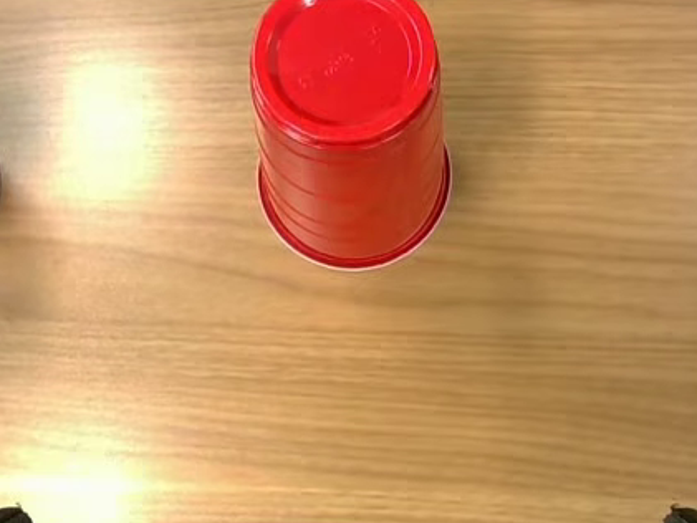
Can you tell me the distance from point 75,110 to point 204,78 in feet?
0.230

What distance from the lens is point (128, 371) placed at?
31.1 centimetres

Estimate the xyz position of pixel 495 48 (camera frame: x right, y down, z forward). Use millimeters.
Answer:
(76, -110, 341)

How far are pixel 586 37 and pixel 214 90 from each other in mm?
195

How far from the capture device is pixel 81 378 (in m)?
0.311

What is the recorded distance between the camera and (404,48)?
0.714 ft

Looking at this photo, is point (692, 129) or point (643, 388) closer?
point (643, 388)

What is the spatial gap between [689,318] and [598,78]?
129 millimetres

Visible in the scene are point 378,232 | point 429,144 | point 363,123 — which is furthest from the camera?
point 378,232

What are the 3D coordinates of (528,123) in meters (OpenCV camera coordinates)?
(0.091, -0.070, 0.331)

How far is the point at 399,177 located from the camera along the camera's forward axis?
0.245 metres

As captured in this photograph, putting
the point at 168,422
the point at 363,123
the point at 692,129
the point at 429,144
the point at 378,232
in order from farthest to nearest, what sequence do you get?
1. the point at 692,129
2. the point at 168,422
3. the point at 378,232
4. the point at 429,144
5. the point at 363,123

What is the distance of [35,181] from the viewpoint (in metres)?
0.334

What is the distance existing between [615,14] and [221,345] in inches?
10.42

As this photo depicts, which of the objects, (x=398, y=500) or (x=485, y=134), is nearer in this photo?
(x=398, y=500)

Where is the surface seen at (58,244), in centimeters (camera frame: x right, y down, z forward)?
(-14.7, -0.9, 32.6)

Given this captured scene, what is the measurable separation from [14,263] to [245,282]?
120 millimetres

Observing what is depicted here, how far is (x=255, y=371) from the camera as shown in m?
0.309

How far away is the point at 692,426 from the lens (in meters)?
0.296

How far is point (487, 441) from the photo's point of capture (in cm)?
29.8

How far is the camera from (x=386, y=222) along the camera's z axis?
27.7 cm

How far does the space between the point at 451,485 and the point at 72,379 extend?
19.1 centimetres
